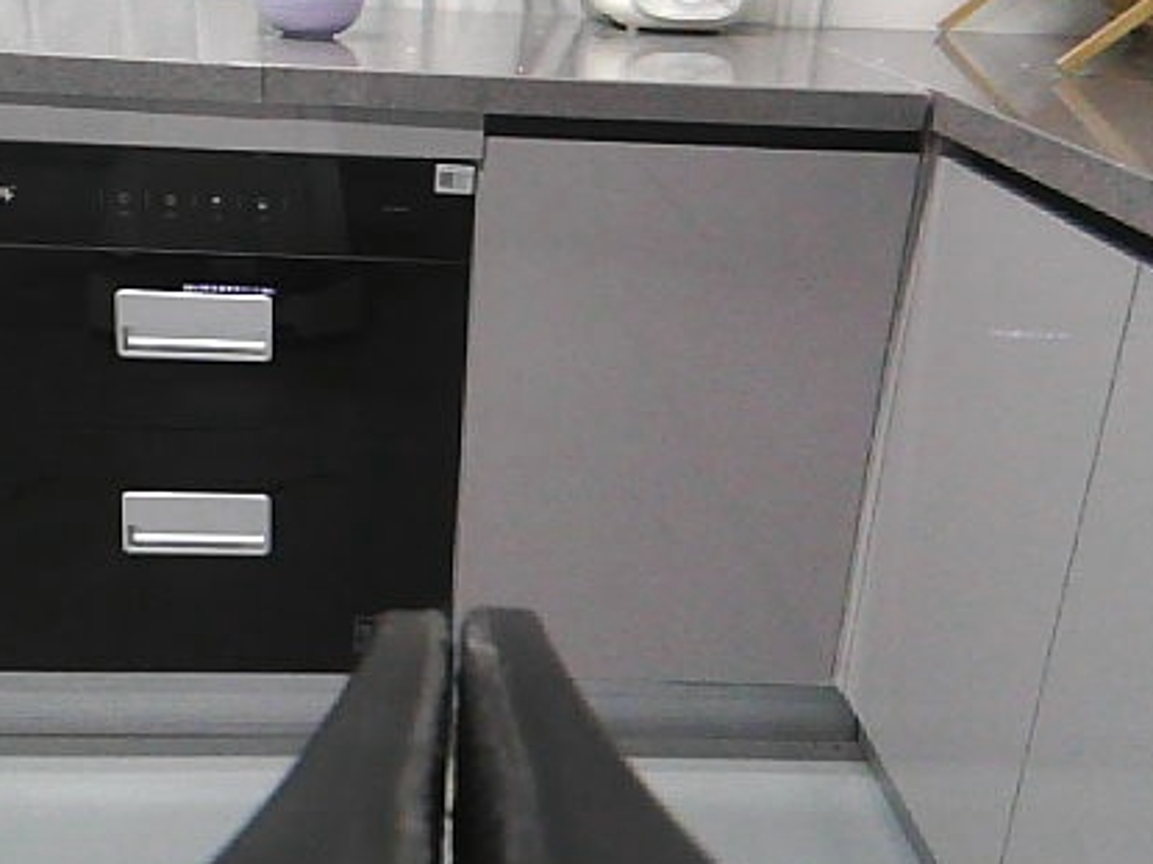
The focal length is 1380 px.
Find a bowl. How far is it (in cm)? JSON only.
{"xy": [304, 6], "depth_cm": 152.4}
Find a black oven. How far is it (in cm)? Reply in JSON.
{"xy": [81, 409], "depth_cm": 149.9}
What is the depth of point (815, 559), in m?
1.609
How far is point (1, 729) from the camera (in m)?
1.640
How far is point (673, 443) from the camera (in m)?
1.546
